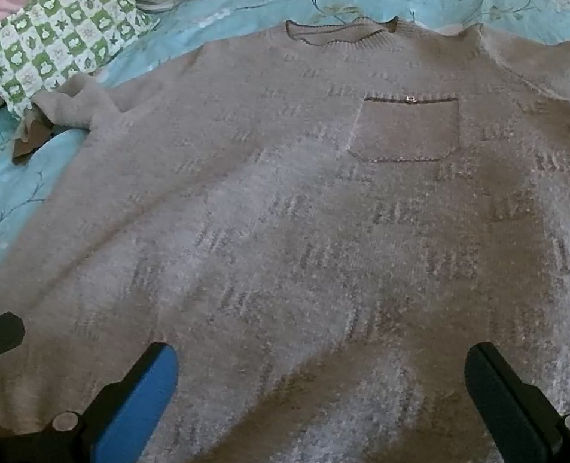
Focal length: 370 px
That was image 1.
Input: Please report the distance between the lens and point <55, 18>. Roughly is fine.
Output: 471 millimeters
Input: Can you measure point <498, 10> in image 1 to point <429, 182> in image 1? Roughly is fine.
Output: 366 millimeters
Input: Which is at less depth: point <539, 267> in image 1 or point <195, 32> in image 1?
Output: point <539, 267> in image 1
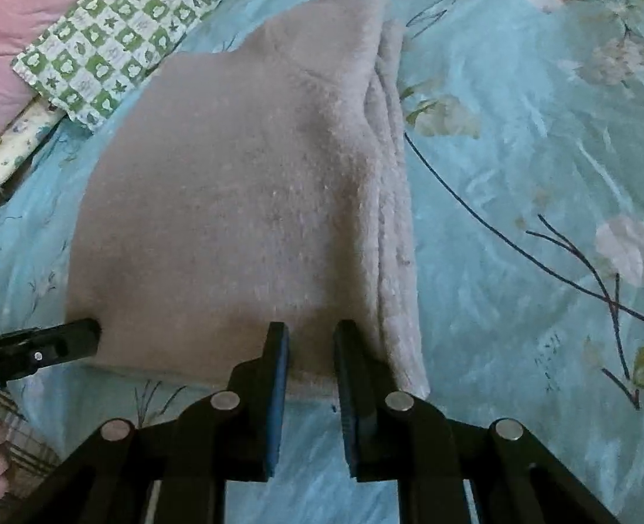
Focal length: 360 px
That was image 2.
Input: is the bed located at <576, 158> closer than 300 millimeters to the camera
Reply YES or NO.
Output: YES
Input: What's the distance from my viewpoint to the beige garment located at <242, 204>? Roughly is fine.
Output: 152 millimeters
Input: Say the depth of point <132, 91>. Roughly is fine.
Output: 497 millimeters
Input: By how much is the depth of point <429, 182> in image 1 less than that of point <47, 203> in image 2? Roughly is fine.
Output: 261 millimeters
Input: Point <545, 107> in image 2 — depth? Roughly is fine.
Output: 157 millimeters
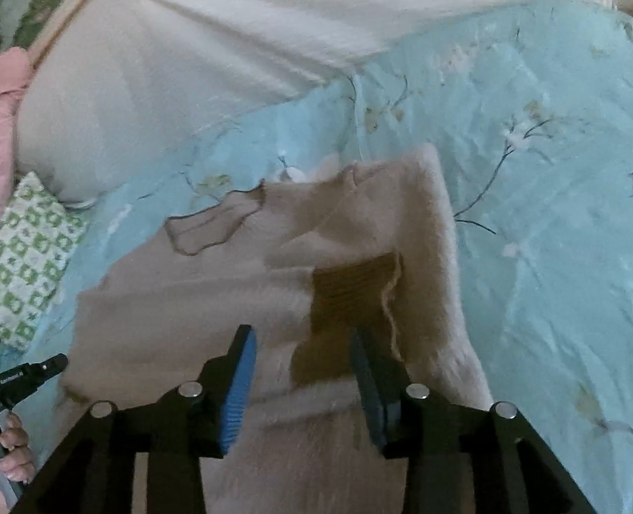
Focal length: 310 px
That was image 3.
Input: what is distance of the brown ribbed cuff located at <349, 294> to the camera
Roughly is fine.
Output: 178 millimeters
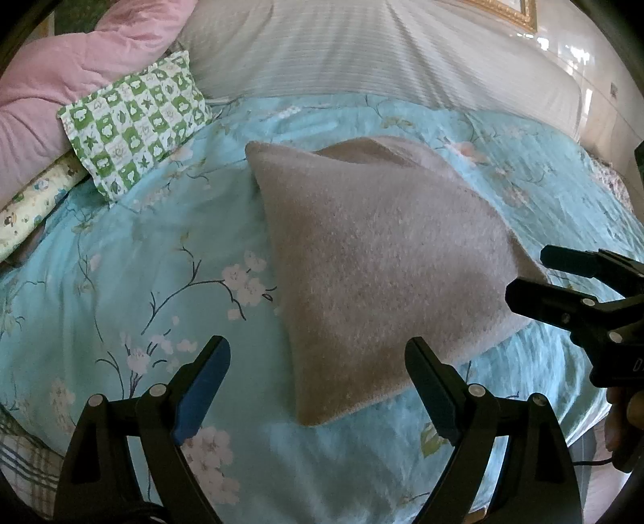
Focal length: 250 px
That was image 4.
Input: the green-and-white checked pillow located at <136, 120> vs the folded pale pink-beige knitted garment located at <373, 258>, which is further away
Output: the green-and-white checked pillow
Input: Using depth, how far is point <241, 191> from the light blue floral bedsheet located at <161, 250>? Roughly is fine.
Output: 126 millimeters
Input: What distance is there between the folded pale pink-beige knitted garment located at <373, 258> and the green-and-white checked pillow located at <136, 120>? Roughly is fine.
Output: 450 millimeters
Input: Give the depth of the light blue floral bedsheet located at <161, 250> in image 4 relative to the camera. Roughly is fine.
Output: 242 millimeters
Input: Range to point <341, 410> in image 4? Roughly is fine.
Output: 124 millimeters
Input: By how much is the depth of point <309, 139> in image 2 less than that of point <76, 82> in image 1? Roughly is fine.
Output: 300 millimeters
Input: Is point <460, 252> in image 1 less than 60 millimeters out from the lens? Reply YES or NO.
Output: NO
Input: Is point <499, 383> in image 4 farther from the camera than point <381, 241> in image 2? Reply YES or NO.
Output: YES
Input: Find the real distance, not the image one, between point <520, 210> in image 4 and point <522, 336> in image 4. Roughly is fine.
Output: 220 millimeters
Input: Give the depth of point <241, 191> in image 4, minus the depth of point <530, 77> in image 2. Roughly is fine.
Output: 126 millimeters
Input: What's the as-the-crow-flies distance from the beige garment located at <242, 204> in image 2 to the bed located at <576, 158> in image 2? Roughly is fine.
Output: 157 millimeters
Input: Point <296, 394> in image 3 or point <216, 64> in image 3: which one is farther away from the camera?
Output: point <216, 64> in image 3
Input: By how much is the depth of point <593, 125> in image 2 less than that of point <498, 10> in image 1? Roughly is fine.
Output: 211 millimeters
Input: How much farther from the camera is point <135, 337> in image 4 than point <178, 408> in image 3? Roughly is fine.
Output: 106 millimeters
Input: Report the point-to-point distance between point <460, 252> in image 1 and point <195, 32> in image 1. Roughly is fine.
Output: 469 millimeters
